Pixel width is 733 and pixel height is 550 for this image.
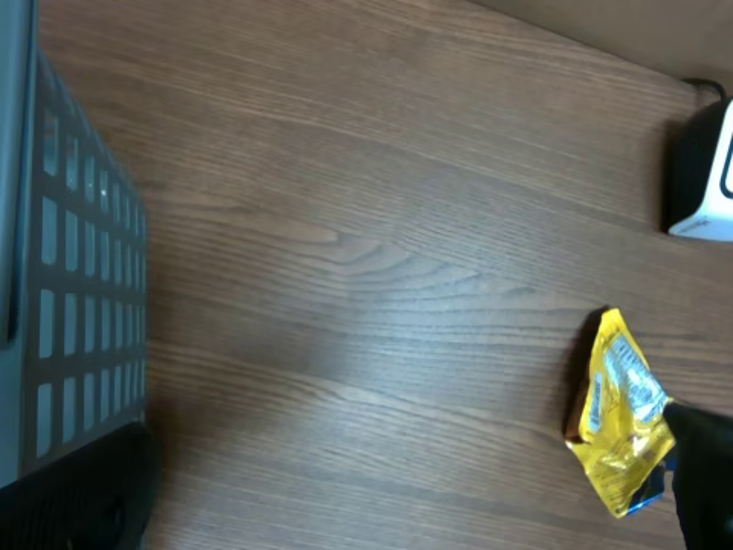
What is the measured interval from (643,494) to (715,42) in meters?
0.411

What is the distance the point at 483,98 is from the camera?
18.20 inches

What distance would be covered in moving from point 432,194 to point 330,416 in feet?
0.696

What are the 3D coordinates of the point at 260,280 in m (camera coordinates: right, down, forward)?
(-0.087, 0.004, 0.421)

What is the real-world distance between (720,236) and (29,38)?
0.540 meters

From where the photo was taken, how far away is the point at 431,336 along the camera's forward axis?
0.432 metres

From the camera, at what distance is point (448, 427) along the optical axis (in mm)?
424

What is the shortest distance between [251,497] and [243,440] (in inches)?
1.76

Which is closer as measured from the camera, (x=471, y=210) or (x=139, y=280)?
(x=139, y=280)

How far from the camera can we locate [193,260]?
0.417 meters

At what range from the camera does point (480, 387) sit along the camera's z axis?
0.431m

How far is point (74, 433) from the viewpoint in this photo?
8.68 inches

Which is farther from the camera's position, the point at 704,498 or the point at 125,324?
the point at 125,324

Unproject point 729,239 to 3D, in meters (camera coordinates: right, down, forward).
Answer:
(0.363, -0.036, 0.463)

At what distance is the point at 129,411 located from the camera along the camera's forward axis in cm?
32.5

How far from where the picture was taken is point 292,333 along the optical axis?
1.375 ft

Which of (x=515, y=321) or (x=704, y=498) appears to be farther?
(x=515, y=321)
